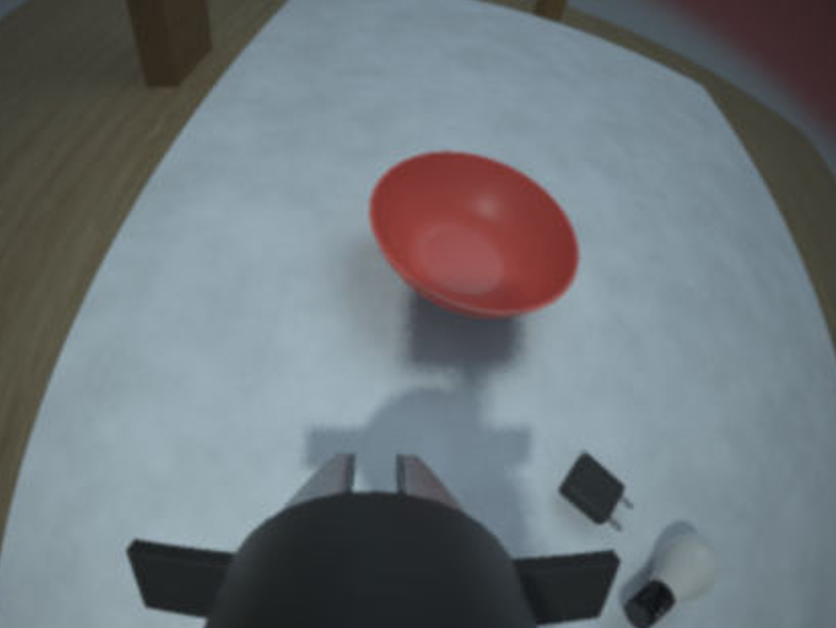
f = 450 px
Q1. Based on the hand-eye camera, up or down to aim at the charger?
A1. down

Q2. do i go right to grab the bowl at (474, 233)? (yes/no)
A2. yes

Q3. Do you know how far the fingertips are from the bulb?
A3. approx. 22.5 centimetres

